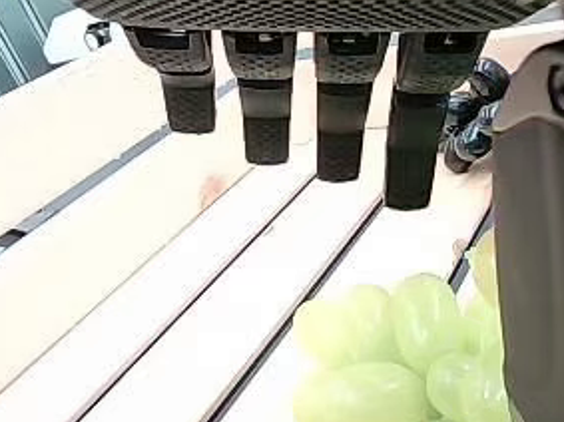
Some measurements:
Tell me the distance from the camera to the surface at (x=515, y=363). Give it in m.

0.088 m

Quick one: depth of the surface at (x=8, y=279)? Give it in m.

0.312 m

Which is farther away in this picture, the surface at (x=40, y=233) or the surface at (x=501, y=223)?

The surface at (x=40, y=233)

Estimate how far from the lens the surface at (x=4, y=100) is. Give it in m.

0.314 m

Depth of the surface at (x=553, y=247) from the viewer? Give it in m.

0.071 m

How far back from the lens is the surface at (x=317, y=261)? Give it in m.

0.325 m

